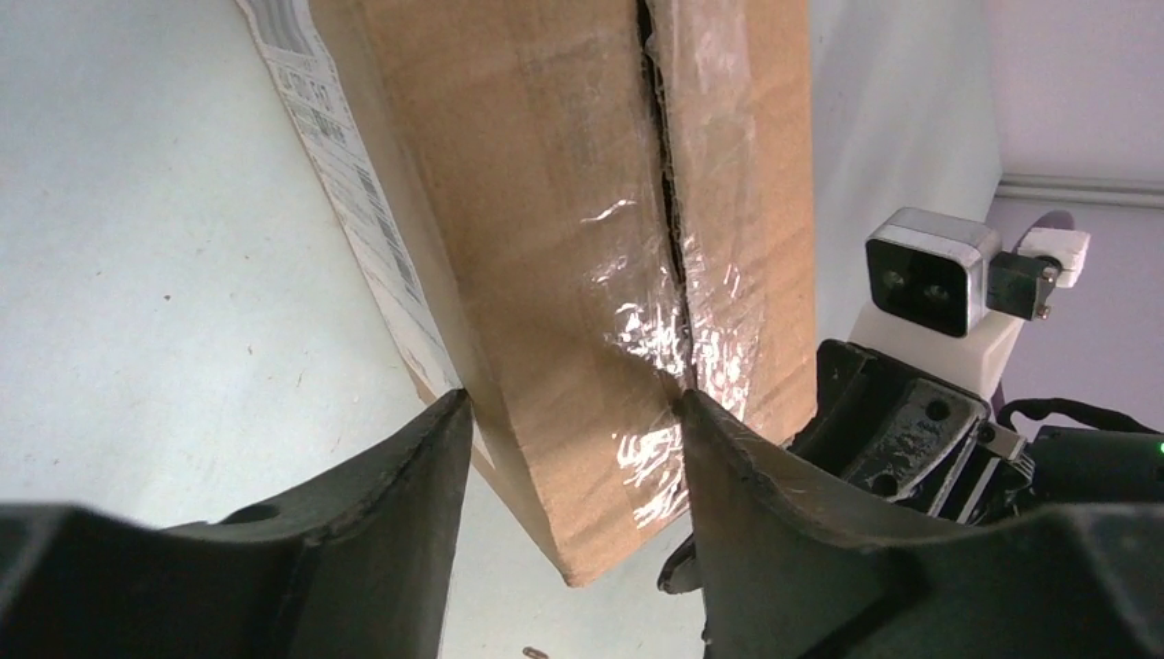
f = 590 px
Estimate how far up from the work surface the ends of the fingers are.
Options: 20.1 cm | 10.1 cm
10.1 cm
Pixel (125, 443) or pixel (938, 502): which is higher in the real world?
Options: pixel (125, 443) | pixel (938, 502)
pixel (938, 502)
